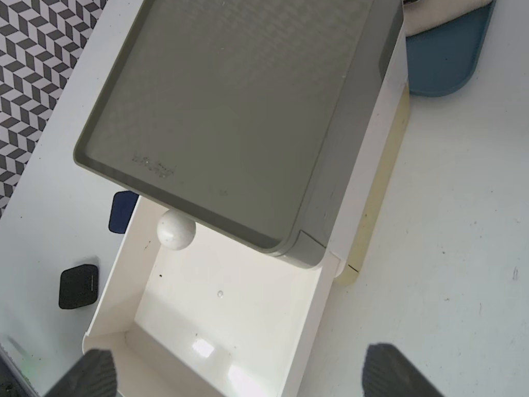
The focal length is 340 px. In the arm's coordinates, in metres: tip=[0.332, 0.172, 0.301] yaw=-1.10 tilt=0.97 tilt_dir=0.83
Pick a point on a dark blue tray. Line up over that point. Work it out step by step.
Dark blue tray: pixel (457, 63)
Going straight down, the gripper lands at: (357, 340)
Offset right in the image ≈ 0.139 m
Offset up in the image ≈ 0.250 m
Image right, in the arm's axes = (cos(yaw), sin(yaw)) = (cos(-1.10), sin(-1.10)) = (0.454, -0.891)
Image up, in the arm's axes = (-sin(yaw), cos(yaw)) = (0.891, 0.454)
Move = offset right * image right + offset up * image up = 0.139 * (0.454, -0.891) + 0.250 * (0.891, 0.454) = (0.286, -0.010) m
Target = tip + move = (0.332, 0.172) + (0.286, -0.010) = (0.618, 0.162) m
Length of the move = sqrt(0.286^2 + (-0.010)^2) = 0.286 m
Already lined up (within 0.02 m)? 0.286 >= 0.02, so no
